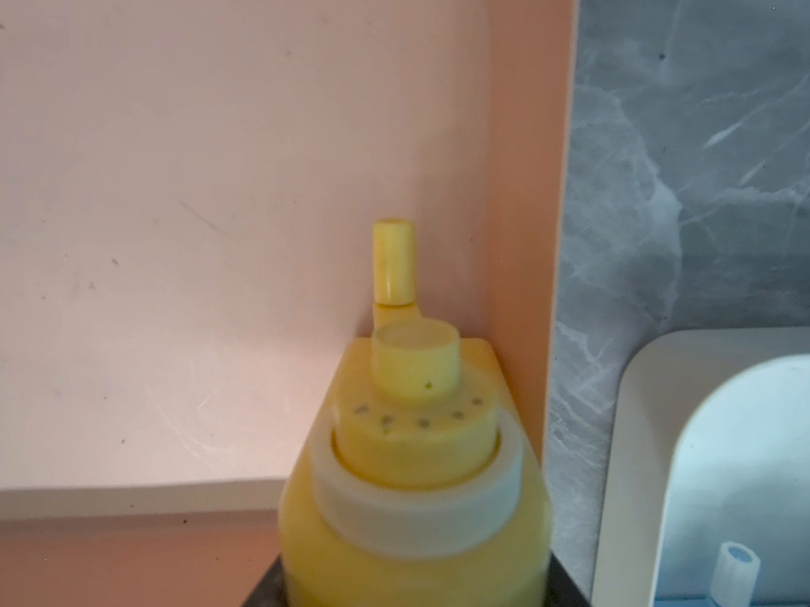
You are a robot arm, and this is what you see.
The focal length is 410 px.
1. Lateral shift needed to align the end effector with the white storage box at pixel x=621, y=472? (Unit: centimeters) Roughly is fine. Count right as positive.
7
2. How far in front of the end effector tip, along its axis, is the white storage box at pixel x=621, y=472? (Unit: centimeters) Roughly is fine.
4
